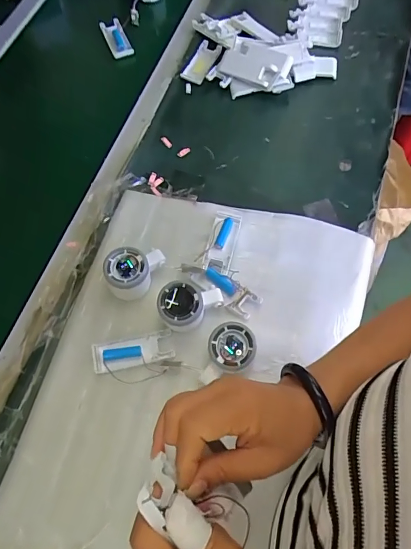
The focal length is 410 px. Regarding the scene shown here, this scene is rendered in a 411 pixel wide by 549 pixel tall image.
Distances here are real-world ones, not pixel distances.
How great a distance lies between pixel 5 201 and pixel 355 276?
29.79 inches

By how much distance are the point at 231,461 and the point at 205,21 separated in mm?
818

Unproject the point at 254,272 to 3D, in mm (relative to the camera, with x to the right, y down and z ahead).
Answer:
(71, -3, 589)

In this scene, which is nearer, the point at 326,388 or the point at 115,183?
the point at 326,388

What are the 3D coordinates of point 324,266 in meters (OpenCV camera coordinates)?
(0.174, -0.011, 0.598)

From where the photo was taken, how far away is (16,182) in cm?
90.2

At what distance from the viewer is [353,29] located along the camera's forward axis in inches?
30.93

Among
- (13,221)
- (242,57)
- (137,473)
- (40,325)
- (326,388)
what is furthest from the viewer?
(13,221)

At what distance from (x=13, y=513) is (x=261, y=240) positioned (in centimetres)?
46.7

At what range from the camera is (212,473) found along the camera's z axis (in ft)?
0.884

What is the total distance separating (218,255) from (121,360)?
0.195 m

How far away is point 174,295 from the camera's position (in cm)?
51.5

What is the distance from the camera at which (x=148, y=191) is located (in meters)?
0.658

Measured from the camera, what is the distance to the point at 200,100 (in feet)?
2.444

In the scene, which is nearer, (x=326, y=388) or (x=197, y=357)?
(x=326, y=388)

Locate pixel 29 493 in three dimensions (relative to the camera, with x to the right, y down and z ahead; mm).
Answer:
(-206, 256, 477)

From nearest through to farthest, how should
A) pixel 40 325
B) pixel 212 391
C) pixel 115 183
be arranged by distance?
pixel 212 391 → pixel 40 325 → pixel 115 183

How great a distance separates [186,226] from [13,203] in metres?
0.504

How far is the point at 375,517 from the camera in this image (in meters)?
0.231

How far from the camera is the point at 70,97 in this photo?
99.0 centimetres

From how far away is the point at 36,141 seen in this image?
92.0cm

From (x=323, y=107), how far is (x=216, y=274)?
0.385 metres

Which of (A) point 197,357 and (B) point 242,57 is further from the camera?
(B) point 242,57
